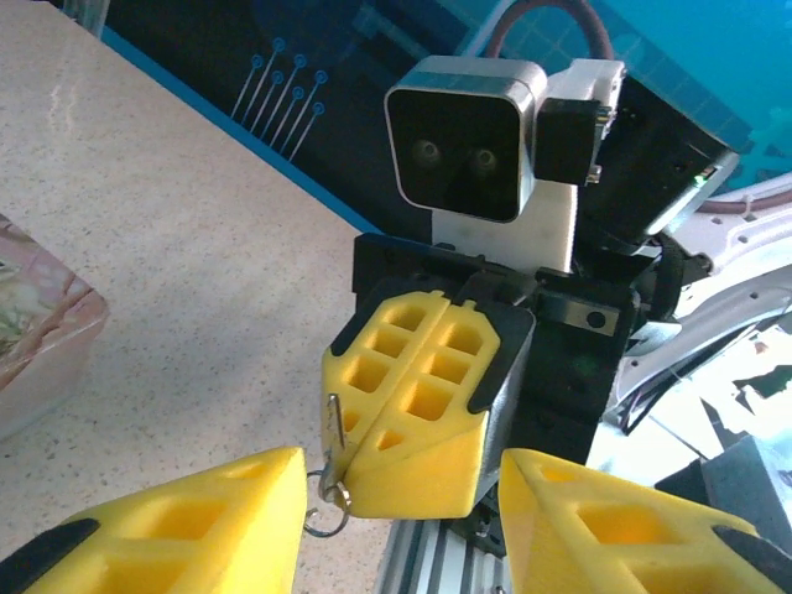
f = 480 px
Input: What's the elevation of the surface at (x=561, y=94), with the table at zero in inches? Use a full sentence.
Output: Measured up from the table, the surface at (x=561, y=94) is at 12.6 inches.
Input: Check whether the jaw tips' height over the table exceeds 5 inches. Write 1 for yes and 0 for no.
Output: 1.
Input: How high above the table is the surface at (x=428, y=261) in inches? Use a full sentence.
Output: The surface at (x=428, y=261) is 10.0 inches above the table.
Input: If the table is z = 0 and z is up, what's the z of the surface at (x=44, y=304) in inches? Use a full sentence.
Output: Relative to the table, the height of the surface at (x=44, y=304) is 3.3 inches.
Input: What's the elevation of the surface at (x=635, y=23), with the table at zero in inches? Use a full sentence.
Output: Relative to the table, the height of the surface at (x=635, y=23) is 16.1 inches.
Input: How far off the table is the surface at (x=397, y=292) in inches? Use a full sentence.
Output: Measured up from the table, the surface at (x=397, y=292) is at 9.8 inches.
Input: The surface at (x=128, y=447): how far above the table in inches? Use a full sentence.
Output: The surface at (x=128, y=447) is 0.0 inches above the table.
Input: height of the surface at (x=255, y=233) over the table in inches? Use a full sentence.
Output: Relative to the table, the height of the surface at (x=255, y=233) is 0.0 inches.
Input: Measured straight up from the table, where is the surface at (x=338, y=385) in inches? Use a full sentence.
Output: The surface at (x=338, y=385) is 9.3 inches above the table.
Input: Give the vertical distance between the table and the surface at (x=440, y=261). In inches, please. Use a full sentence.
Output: Relative to the table, the height of the surface at (x=440, y=261) is 10.1 inches.
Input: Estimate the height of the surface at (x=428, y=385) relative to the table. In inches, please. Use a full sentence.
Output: Measured up from the table, the surface at (x=428, y=385) is at 9.9 inches.
